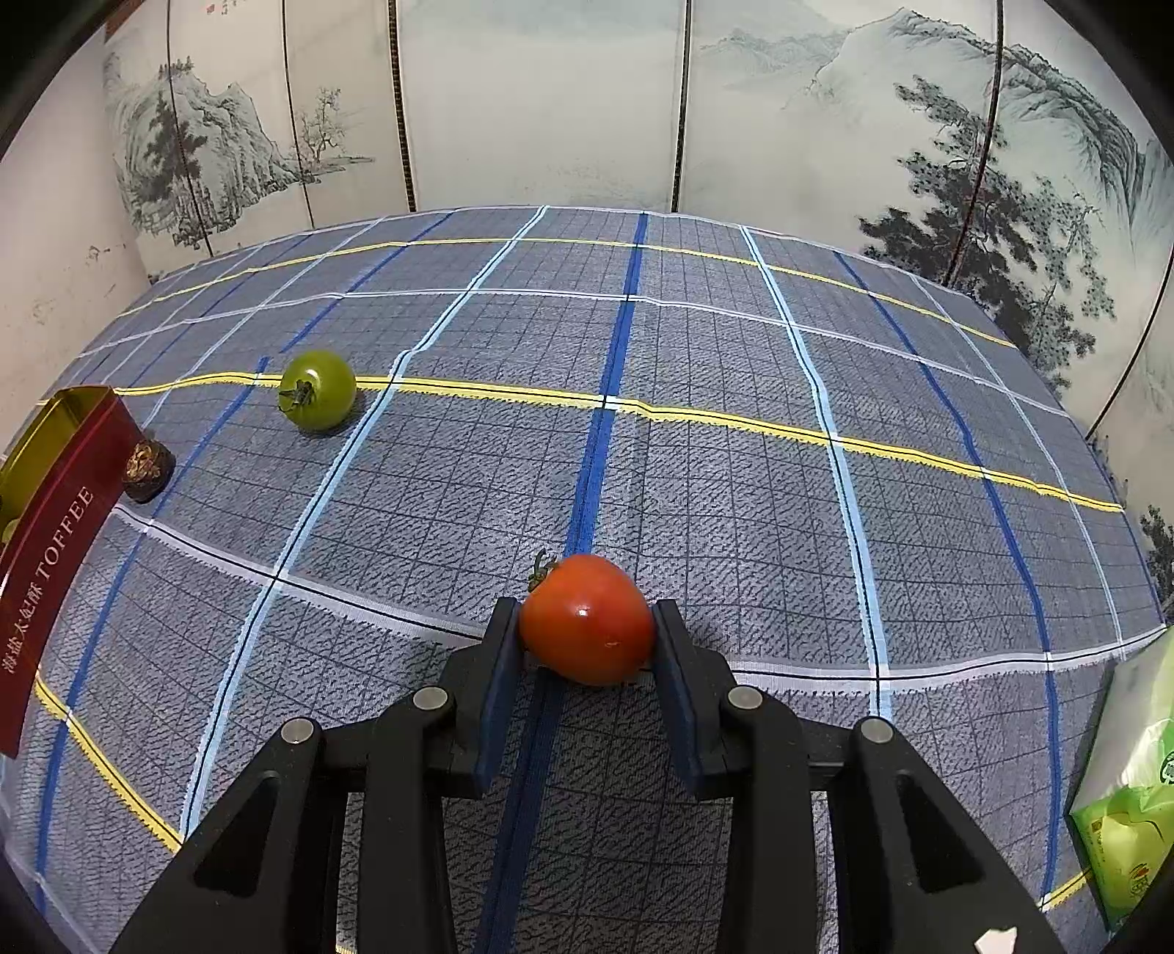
[request] From where the camera stands, is the red tomato near (588, 621) or the green tomato near (318, 390) closer?
[reply] The red tomato, it seems.
[request] Before I pick it up, is the red tomato near (588, 621) wider than 8 cm?
[reply] No
[request] What's the as-the-crow-flies distance from the plaid tablecloth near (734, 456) to the green tomato near (318, 390), in centimetres?
[reply] Looks like 17.4 cm.
